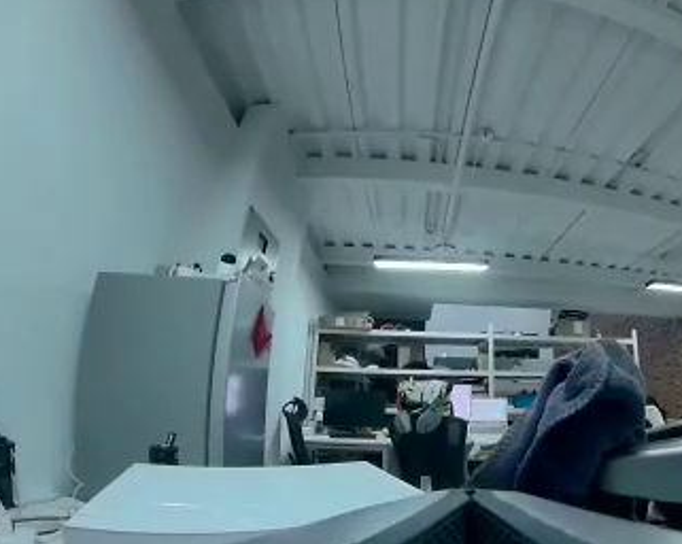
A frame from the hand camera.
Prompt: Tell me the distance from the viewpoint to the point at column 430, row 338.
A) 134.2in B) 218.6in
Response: A)

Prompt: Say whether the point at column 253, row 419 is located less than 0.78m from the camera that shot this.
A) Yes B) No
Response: B)

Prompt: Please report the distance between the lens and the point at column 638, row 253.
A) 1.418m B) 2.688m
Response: B)

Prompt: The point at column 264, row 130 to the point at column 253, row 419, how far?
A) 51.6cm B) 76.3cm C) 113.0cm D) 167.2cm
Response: D)

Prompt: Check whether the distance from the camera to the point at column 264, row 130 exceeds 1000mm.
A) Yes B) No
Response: A)

